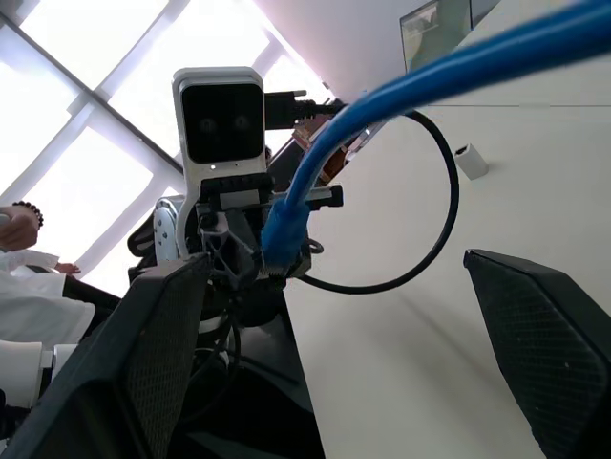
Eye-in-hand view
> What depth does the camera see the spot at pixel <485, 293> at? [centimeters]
Estimated at 9.3cm.
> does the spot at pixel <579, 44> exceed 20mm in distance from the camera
yes
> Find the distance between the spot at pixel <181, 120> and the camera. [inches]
7.5in or so.
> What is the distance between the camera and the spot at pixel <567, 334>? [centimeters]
Somewhere near 6.3cm.
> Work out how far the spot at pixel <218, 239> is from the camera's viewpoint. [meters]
Maybe 0.177m.
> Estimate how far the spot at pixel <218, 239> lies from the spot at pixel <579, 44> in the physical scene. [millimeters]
Straight line: 151mm.
